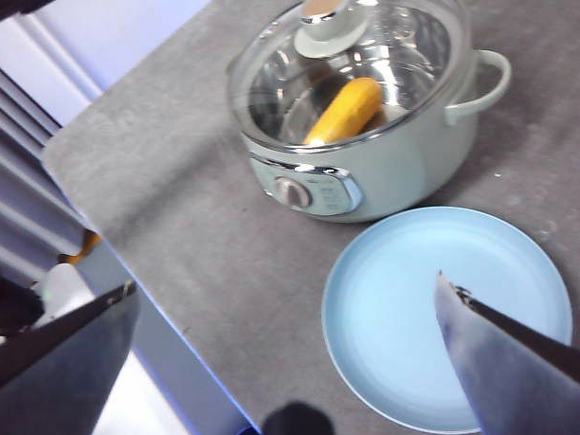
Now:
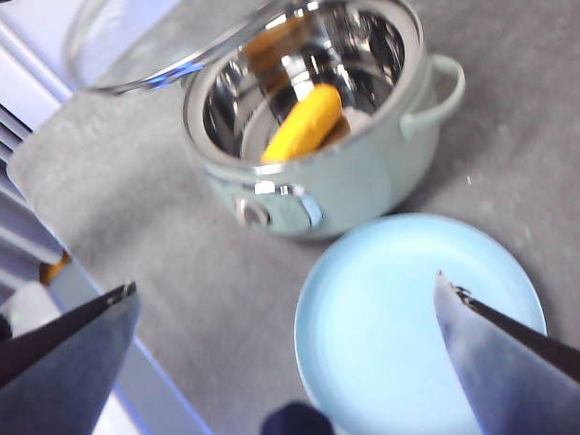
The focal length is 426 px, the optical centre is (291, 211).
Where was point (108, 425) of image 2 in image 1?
[135, 397]
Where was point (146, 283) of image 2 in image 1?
[176, 264]
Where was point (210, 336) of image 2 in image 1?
[239, 316]
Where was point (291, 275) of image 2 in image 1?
[319, 260]
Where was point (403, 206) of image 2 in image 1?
[431, 199]
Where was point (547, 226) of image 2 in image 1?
[575, 221]
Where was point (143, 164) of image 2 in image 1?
[176, 154]
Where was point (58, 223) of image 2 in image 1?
[91, 207]
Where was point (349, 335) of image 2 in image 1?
[376, 317]
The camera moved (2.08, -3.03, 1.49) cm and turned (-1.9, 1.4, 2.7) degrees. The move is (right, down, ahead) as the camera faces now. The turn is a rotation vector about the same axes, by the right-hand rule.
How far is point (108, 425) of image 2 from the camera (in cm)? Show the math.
Match in image 1: (135, 397)
Lens distortion: small
Without the rotation = (135, 397) rotated by (1.9, -1.4, -2.7) degrees = (134, 389)
Parallax in y = 389 - 425 = -36 px
Pixels from centre = 389 - 211 = 178 px
Depth = (focal length * move down - pixels from centre * move ahead) / parallax = (426 * (-3.03) - 178 * 1.49) / (-36) = (-1290.78 - 265.22) / (-36) = -1556 / (-36) = 43.2 cm
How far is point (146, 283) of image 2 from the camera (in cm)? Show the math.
Match in image 1: (176, 264)
Lens distortion: small
Without the rotation = (176, 264) rotated by (1.9, -1.4, -2.7) degrees = (168, 256)
Parallax in y = 256 - 283 = -27 px
Pixels from centre = 256 - 211 = 45 px
Depth = (focal length * move down - pixels from centre * move ahead) / parallax = (426 * (-3.03) - 45 * 1.49) / (-27) = (-1290.78 - 67.05) / (-27) = -1357.83 / (-27) = 50.3 cm
